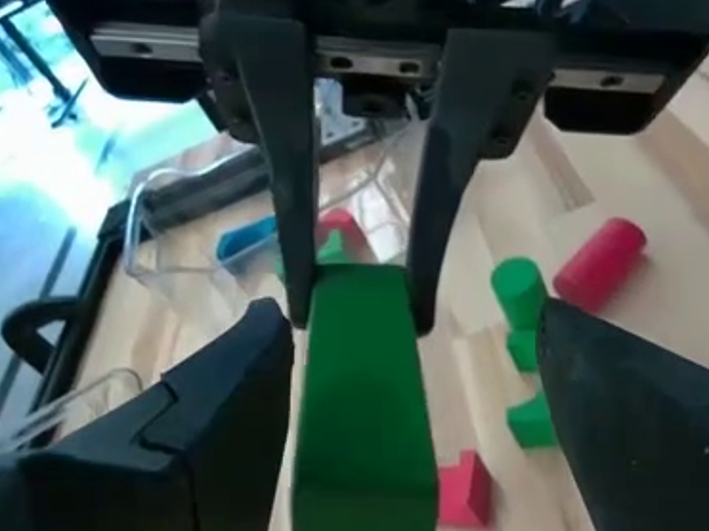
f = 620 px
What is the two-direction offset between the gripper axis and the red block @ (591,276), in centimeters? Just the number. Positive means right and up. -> (13.5, -10.6)
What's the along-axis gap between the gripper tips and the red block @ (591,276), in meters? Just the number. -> 0.257
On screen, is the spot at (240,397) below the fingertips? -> Yes.
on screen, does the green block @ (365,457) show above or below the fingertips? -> Below.
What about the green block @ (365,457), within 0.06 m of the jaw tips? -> Yes.
